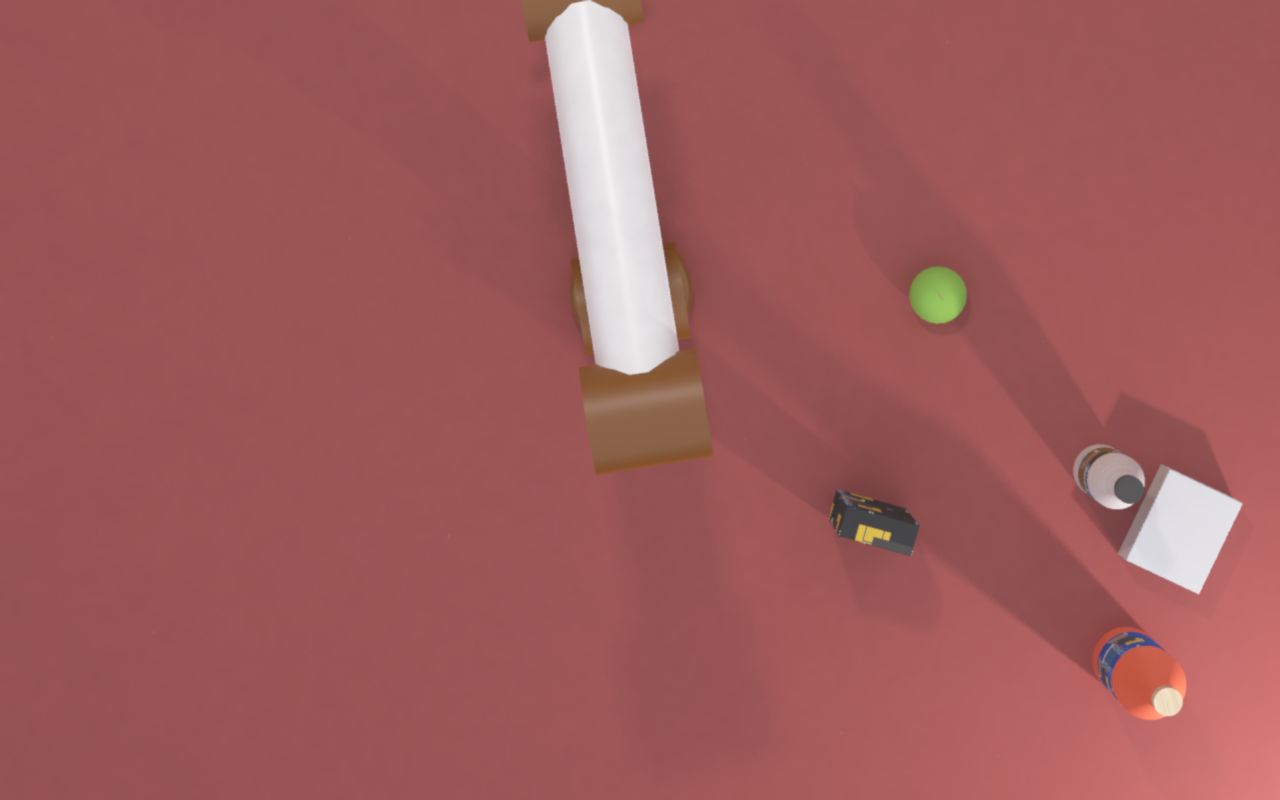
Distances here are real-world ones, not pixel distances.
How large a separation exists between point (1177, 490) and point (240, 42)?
1.168 m

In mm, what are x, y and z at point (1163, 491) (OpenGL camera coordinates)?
(586, -102, -3678)

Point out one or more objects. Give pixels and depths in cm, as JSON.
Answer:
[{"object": "bottle", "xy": [1139, 673], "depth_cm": 353.8}]

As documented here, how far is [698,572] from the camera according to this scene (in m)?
3.748

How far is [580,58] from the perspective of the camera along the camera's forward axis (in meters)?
3.156

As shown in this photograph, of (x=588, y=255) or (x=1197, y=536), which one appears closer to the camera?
(x=588, y=255)

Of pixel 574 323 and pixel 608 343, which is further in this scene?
pixel 574 323

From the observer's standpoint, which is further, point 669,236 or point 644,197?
point 669,236

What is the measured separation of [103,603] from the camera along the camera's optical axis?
3.750m

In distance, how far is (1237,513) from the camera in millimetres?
3680

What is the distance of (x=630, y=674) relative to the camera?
3.756 meters

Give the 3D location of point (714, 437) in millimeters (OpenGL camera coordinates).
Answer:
(85, -43, -3737)

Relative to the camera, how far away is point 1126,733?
12.339ft

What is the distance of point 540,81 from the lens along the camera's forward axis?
12.170ft

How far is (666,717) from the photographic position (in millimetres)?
3759

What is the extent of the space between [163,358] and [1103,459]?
1.063 m

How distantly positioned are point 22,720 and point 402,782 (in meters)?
0.440

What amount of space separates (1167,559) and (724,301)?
57.6 cm
